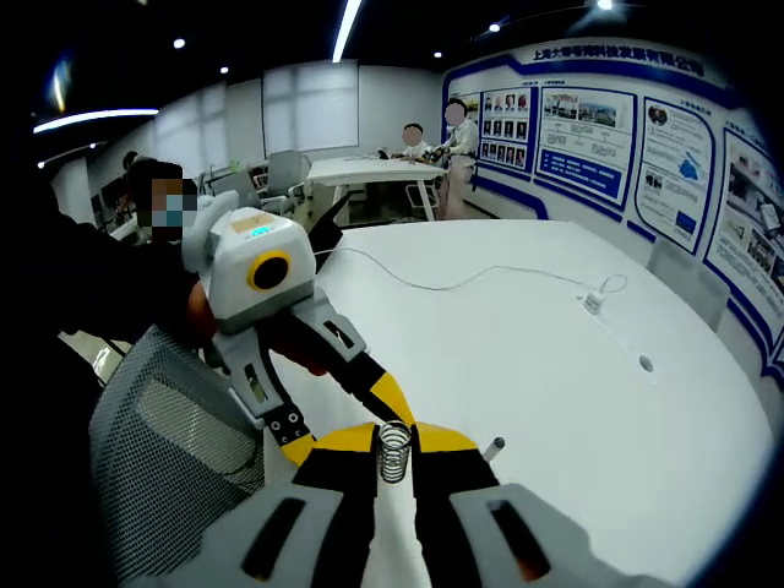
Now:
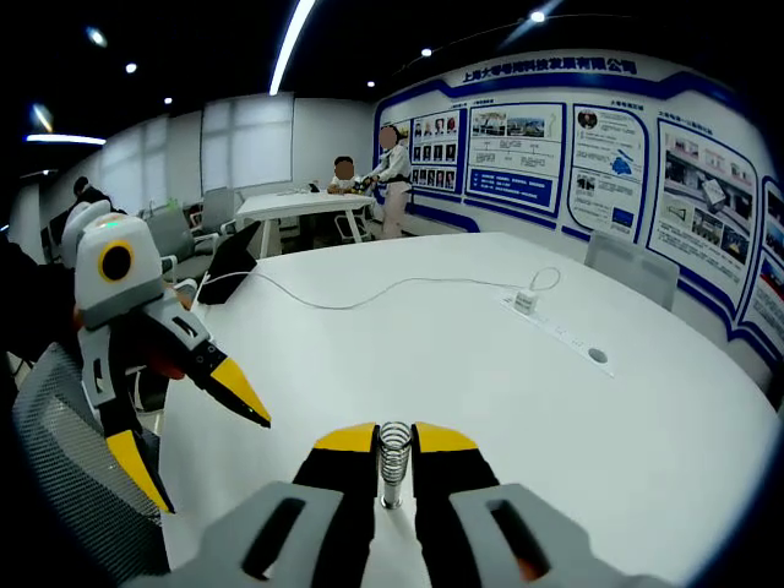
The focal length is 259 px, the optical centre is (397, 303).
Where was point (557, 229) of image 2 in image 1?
[623, 223]
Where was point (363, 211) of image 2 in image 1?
[433, 181]
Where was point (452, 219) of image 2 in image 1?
[520, 198]
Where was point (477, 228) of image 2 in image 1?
[545, 210]
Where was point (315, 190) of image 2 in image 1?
[384, 157]
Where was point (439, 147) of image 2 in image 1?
[509, 123]
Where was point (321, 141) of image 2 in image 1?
[388, 108]
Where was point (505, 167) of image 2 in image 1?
[575, 152]
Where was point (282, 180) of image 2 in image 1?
[349, 145]
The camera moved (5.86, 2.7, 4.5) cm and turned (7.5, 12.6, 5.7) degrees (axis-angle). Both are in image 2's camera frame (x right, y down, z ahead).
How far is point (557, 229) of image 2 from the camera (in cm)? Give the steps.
In image 1: (623, 223)
Lens distortion: too large to triangulate
Depth by eye ≈ 187.2 cm
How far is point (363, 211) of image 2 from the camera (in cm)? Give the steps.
In image 1: (433, 181)
Lens distortion: too large to triangulate
Depth by eye ≈ 236.9 cm
